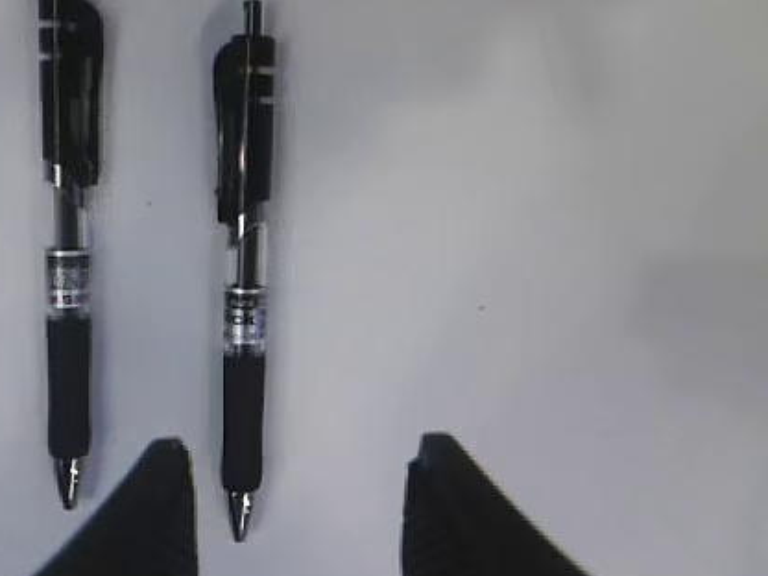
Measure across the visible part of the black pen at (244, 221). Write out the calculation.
Real size ≈ 14.7 cm
Endpoints: (244, 2), (244, 538)
Size in the image = 538 − 2 = 536 px
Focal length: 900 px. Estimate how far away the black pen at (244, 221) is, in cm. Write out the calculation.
Distance = focal length × real size / size in the image = 900 × 14.7 / 536 = 24.7 cm
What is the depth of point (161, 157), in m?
0.24
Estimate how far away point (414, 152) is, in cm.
24.6
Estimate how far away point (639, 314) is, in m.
0.25
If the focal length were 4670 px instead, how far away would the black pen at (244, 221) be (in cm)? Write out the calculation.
Distance = focal length × real size / size in the image = 4670 × 14.7 / 536 = 128.1 cm
